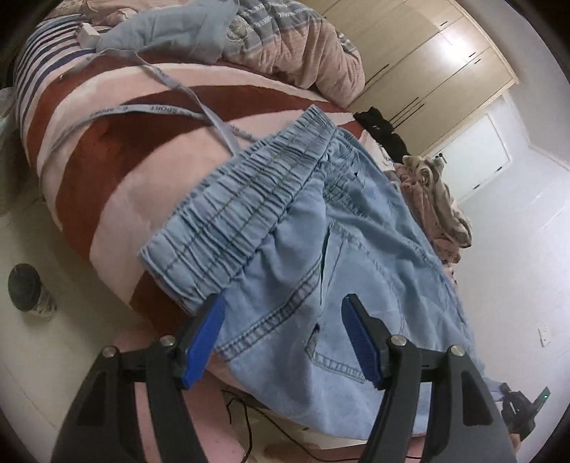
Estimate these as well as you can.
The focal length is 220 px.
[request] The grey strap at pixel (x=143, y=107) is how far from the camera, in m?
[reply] Close to 0.137 m.
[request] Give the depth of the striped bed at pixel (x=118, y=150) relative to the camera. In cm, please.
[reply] About 12.0 cm.
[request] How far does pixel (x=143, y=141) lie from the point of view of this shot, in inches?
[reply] 5.2 in.
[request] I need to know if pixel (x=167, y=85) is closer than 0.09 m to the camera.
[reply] no
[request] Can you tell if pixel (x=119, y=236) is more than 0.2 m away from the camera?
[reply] no
